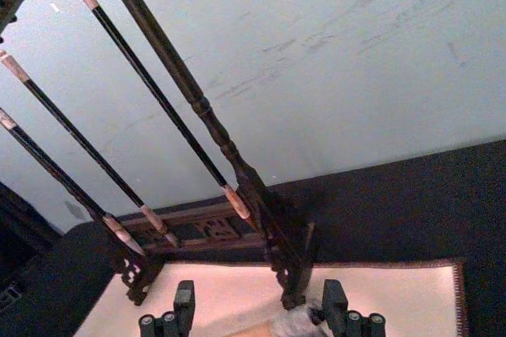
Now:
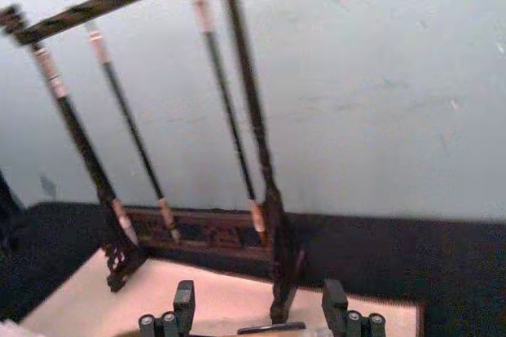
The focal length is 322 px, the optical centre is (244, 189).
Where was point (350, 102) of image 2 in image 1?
[324, 37]
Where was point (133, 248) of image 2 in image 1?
[143, 259]
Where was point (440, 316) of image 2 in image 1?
[485, 270]
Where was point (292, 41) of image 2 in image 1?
out of view
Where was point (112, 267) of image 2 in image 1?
[129, 282]
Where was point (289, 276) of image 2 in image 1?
[298, 257]
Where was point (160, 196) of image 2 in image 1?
[140, 203]
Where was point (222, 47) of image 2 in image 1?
[167, 21]
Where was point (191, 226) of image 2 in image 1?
[184, 226]
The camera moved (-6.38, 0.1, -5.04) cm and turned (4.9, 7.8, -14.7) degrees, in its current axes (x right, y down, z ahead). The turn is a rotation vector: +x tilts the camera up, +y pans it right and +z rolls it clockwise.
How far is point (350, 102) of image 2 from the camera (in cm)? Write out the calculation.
In image 1: (324, 37)
Lens distortion: small
Without the rotation = (324, 37) rotated by (-4.9, -7.8, 14.7) degrees = (307, 91)
Shift in x = 307 - 350 = -43 px
Pixels from centre = 307 - 244 = 63 px
Depth = (focal length * move right - pixels from centre * move ahead) / shift = (322 * (-6.38) - 63 * (-5.04)) / (-43) = (-2054.36 - (-317.52)) / (-43) = -1736.84 / (-43) = 40.4 cm
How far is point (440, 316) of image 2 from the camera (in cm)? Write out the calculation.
In image 1: (485, 270)
Lens distortion: small
Without the rotation = (485, 270) rotated by (-4.9, -7.8, 14.7) degrees = (400, 343)
Shift in x = 400 - 440 = -40 px
Pixels from centre = 400 - 244 = 156 px
Depth = (focal length * move right - pixels from centre * move ahead) / shift = (322 * (-6.38) - 156 * (-5.04)) / (-40) = (-2054.36 - (-786.24)) / (-40) = -1268.12 / (-40) = 31.7 cm
